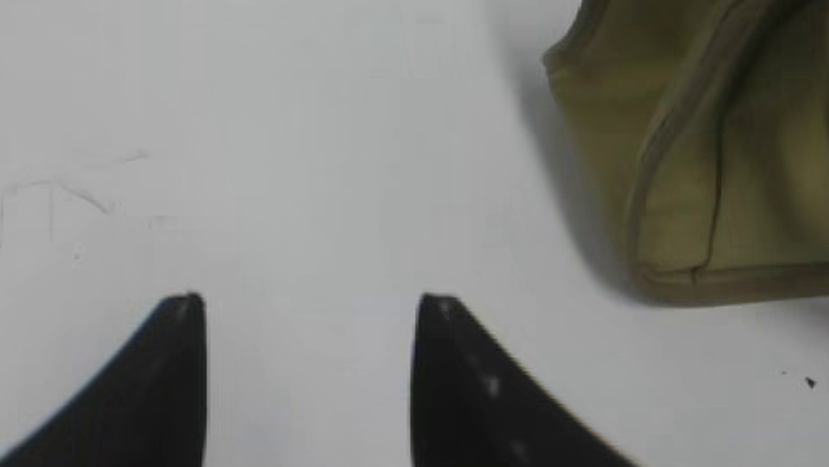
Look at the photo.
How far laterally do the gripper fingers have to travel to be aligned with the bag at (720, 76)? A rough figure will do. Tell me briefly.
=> The side-to-side move that centers the gripper on the bag at (720, 76) is 0.14 m right.
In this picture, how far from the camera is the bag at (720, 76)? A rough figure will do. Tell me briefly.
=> From where the picture was taken, the bag at (720, 76) is about 0.28 m away.
